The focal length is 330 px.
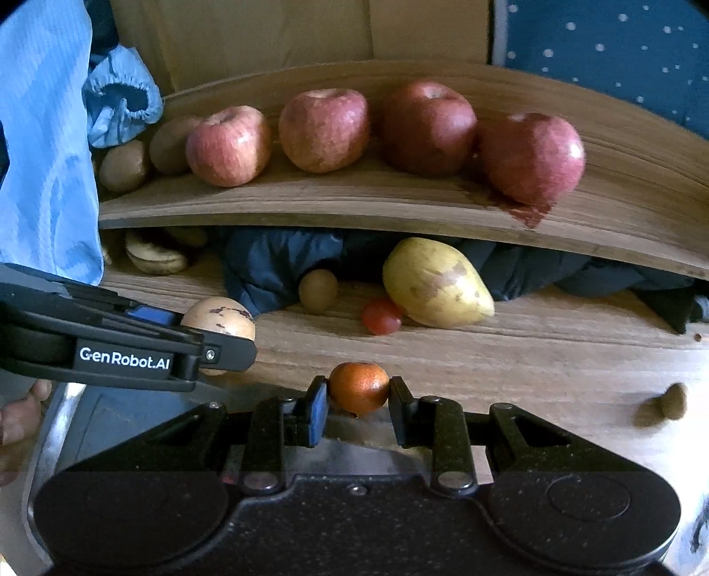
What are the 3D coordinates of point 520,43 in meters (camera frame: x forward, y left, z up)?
(0.161, -0.119, 0.189)

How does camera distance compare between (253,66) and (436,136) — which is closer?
(436,136)

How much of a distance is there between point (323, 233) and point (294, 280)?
39 millimetres

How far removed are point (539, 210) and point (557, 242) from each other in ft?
0.08

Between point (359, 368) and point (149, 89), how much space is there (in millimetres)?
285

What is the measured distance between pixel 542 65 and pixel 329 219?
0.20m

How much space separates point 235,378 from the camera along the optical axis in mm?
207

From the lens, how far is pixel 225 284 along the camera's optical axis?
25.2 cm

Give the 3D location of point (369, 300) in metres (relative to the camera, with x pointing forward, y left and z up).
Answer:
(0.232, -0.010, 0.004)

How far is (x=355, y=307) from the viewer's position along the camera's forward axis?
0.23m

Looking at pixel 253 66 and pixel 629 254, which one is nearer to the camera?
pixel 629 254

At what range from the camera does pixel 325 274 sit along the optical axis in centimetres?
22.3

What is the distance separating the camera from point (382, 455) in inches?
6.70

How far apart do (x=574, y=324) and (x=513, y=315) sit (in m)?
0.05

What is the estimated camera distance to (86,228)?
0.761 feet

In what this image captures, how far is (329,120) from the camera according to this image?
17.8cm

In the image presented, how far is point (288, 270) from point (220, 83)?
181mm

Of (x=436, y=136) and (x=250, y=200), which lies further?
(x=250, y=200)

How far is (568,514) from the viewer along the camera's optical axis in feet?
0.13

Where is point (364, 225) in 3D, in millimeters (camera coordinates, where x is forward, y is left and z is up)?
(197, -6, 48)

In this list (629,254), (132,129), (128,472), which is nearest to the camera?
(128,472)

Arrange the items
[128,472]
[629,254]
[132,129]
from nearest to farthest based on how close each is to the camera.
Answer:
[128,472], [629,254], [132,129]

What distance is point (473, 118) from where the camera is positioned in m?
0.17
